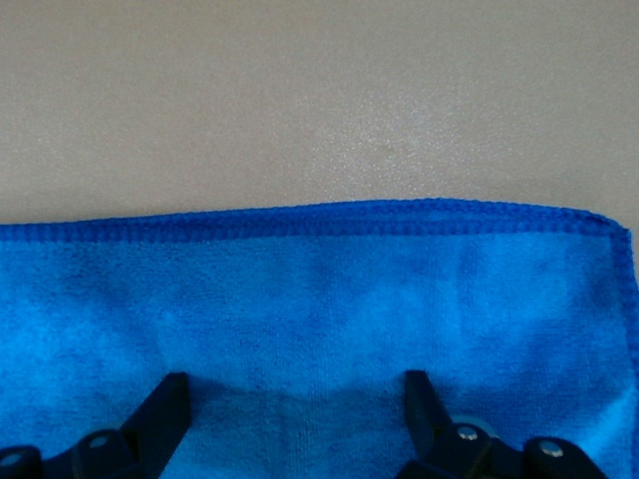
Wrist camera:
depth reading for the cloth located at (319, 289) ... 139 mm.
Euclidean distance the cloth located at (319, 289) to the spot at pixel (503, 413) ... 81 mm.
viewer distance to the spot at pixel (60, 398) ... 143 mm.
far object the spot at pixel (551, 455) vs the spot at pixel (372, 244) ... The spot at pixel (372, 244).
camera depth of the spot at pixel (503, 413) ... 140 mm.
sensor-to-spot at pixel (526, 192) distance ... 134 mm.
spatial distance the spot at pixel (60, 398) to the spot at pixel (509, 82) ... 197 mm.
